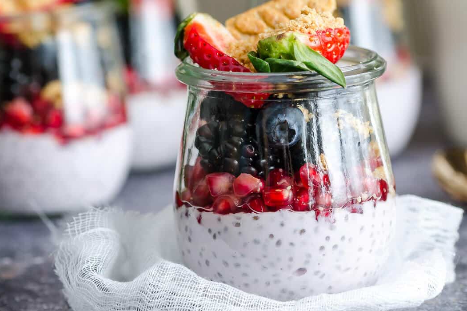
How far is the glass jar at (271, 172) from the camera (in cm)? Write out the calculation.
Edge pixels: (283, 73), (283, 300)
Physical size ≈ 6.7 cm
Size in pixels = 300 − 73 = 227 px
Focal length ≈ 2150 px
Depth = focal length × physical size / size in pixels = 2150 × 6.7 / 227 = 63.5 cm
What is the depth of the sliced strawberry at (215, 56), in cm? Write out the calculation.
Edge pixels: (177, 30), (268, 94)
Physical size ≈ 3.3 cm
Size in pixels = √((268 − 177)² + (94 − 30)²) = 111 px
Depth = focal length × physical size / size in pixels = 2150 × 3.3 / 111 = 63.9 cm
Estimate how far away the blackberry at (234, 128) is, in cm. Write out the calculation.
Edge pixels: (224, 92), (224, 172)
Physical size ≈ 2.3 cm
Size in pixels = 172 − 92 = 80 px
Depth = focal length × physical size / size in pixels = 2150 × 2.3 / 80 = 61.8 cm
